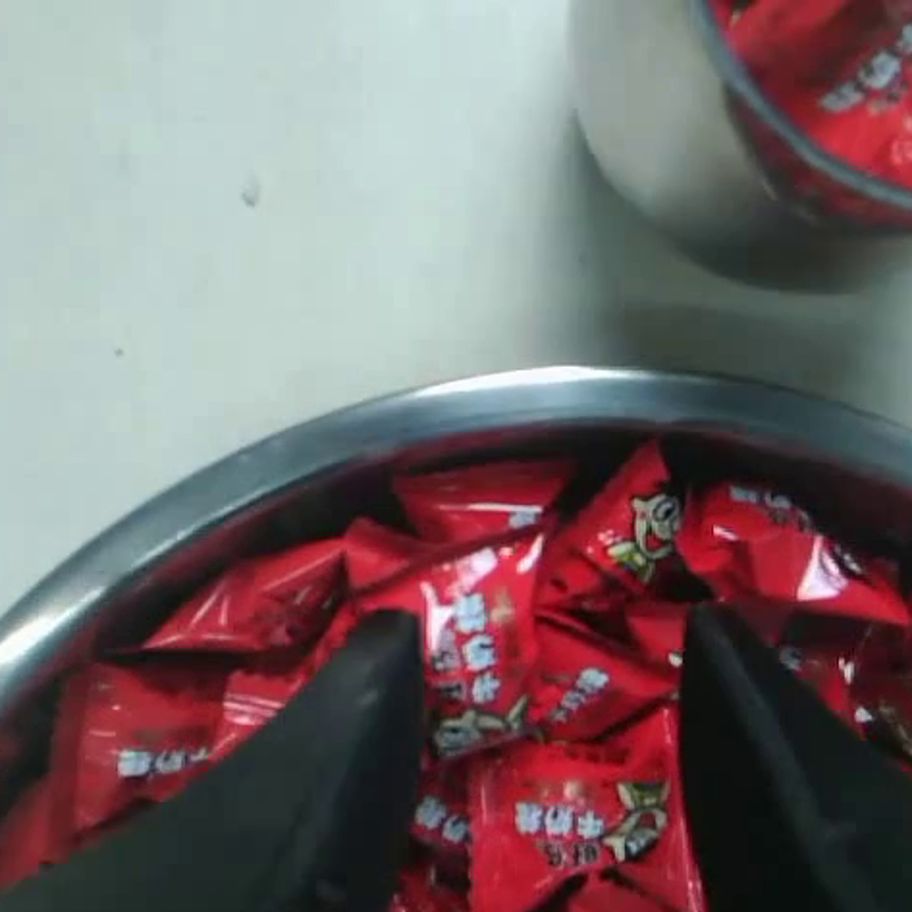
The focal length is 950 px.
1. How far is the steel bowl at (525, 398) from the end of the gripper fingers? In inches, please. Number only.
1.5
